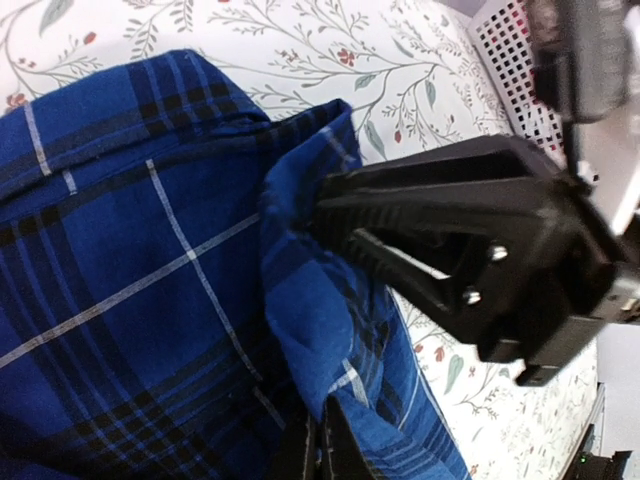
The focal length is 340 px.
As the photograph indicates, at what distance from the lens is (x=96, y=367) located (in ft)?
0.34

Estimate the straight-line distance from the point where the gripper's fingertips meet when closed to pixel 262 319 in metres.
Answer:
0.06

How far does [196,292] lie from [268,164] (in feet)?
0.20

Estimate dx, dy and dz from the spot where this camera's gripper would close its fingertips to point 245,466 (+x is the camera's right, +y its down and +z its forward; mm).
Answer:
(-34, 57, 40)

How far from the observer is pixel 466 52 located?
32.5 cm

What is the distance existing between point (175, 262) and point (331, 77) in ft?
0.51

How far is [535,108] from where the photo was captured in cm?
29.9

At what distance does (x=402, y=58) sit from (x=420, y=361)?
0.781 ft

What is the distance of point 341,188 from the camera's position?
0.430 feet

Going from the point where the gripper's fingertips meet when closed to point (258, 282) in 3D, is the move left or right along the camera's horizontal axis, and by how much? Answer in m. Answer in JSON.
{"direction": "left", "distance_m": 0.026}

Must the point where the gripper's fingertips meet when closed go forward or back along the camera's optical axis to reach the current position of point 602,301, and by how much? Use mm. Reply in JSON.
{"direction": "back", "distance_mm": 20}

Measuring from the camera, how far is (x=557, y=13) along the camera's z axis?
2.71 inches

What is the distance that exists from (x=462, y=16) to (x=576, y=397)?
0.59 m

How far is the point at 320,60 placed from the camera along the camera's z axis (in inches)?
8.14

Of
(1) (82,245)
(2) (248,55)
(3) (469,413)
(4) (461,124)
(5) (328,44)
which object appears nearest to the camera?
(1) (82,245)

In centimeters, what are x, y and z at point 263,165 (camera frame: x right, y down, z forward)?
(-2.3, -3.0, 14.4)

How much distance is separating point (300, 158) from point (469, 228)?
0.241ft

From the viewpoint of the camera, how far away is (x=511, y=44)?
0.29 meters

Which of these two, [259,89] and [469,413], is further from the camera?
[469,413]

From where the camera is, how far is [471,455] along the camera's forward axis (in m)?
0.24

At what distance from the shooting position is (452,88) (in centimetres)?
28.9

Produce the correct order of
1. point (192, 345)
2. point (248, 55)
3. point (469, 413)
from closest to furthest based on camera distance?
point (192, 345), point (248, 55), point (469, 413)

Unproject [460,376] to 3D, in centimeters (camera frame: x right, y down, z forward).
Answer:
(11.2, 11.0, 23.6)

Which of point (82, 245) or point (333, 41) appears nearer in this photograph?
point (82, 245)

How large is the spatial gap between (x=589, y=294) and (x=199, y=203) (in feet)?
0.47

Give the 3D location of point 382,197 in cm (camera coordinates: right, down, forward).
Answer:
(2.1, -1.2, 10.8)

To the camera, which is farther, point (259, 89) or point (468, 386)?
point (468, 386)
